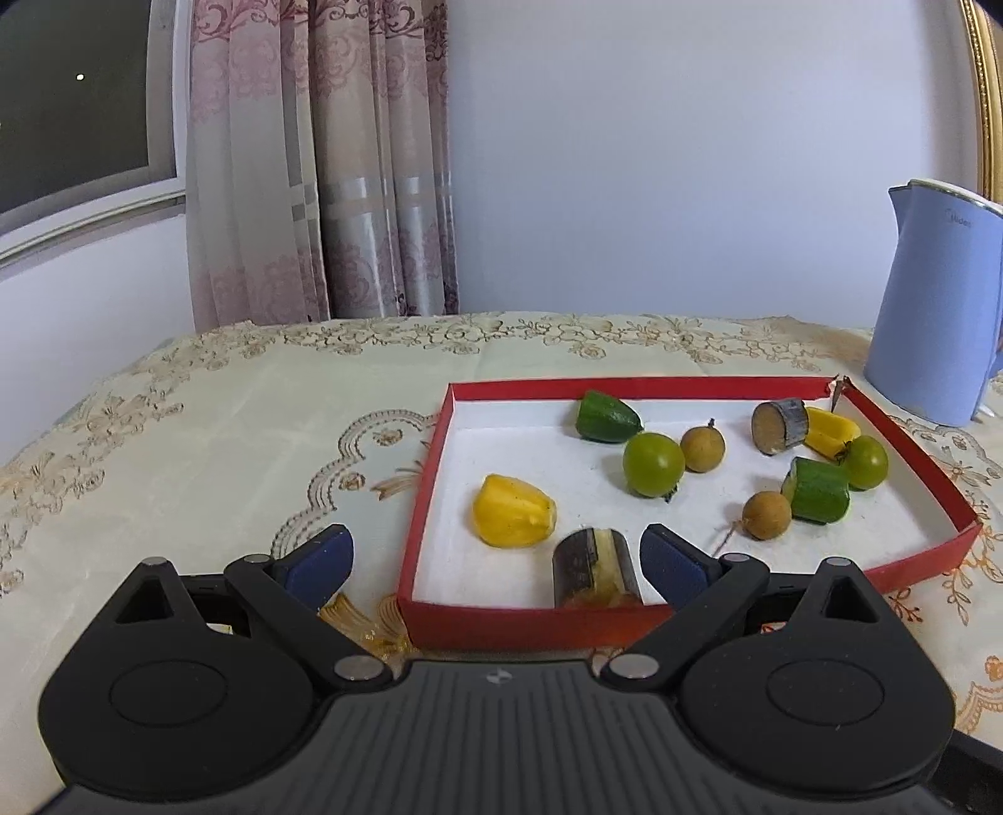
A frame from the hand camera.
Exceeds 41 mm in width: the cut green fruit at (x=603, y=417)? No.
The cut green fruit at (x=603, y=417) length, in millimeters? Roughly 42 mm.
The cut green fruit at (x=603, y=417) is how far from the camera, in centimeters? Roughly 29.3 cm.
